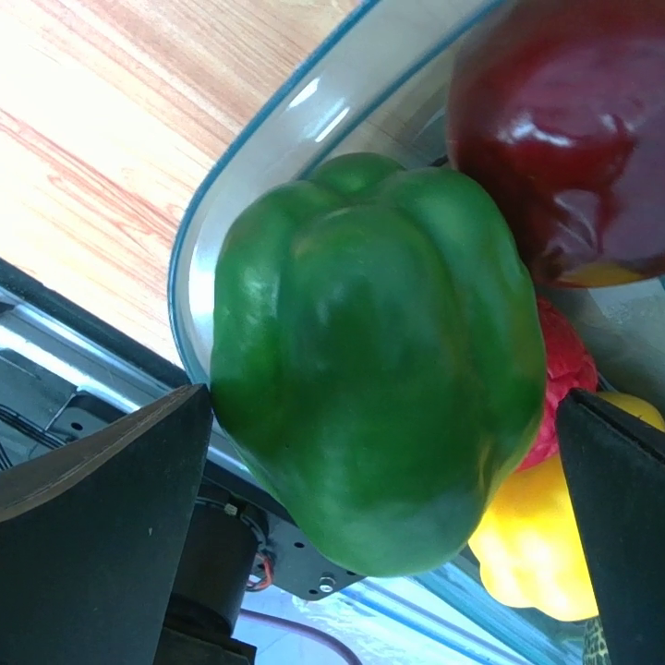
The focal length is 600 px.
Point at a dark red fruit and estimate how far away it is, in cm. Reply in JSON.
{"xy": [631, 125], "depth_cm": 11.7}
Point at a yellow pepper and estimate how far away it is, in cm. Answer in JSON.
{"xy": [527, 548], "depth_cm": 19.5}
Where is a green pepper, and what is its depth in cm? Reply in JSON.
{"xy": [374, 361], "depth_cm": 11.2}
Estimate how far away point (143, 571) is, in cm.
11.0
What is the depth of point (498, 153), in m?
0.130
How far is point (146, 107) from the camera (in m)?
0.200
